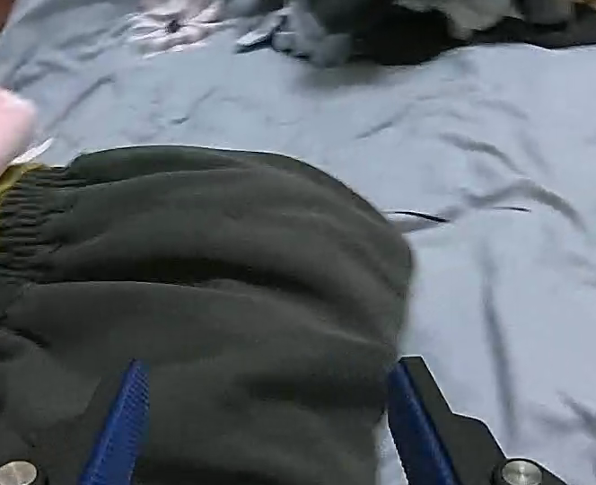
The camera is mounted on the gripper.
<question>Work out how far the spot at (295,387) is from the camera's viewpoint.
A) 16.7 cm B) 23.6 cm</question>
<answer>A</answer>
<question>Kindly provide the distance between the spot at (565,304) and the spot at (481,240).
A) 10.1 cm B) 7.1 cm C) 20.0 cm D) 14.2 cm</question>
<answer>B</answer>
<question>Given the spot at (574,316) and the spot at (481,240), return the one farther from the camera.
A) the spot at (574,316) B) the spot at (481,240)</question>
<answer>B</answer>
<question>What's the camera's distance to the spot at (565,304)?
A) 62.3 cm B) 17.4 cm C) 26.6 cm D) 40.7 cm</question>
<answer>C</answer>
<question>Quick one: depth of the spot at (303,145)?
A) 44.7 cm B) 74.9 cm C) 26.6 cm</question>
<answer>A</answer>
